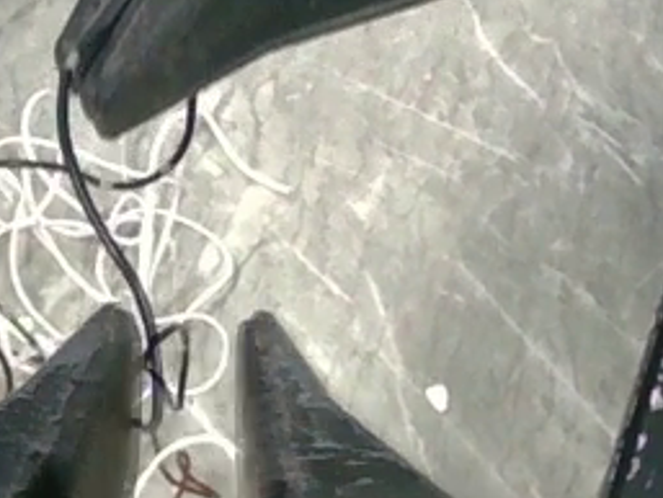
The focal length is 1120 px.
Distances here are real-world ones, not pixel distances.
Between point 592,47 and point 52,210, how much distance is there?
267 millimetres

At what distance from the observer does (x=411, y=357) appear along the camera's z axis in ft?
1.451

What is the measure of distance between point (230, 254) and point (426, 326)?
83 mm

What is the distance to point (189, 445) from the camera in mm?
402

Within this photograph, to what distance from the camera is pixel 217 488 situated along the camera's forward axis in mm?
399

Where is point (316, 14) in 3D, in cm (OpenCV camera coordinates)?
(-0.3, -3.5, 16.5)

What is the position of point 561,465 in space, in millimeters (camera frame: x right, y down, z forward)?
(87, 83, 444)

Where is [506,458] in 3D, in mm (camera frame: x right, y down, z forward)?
(66, 80, 438)

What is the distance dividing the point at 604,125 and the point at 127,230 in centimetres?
22.7

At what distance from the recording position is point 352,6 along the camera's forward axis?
6.57 inches

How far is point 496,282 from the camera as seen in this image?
0.467m

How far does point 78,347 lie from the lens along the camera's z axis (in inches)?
4.92

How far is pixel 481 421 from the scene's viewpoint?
44.1cm

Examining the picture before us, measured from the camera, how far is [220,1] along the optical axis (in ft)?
0.475

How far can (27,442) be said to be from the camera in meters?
0.095
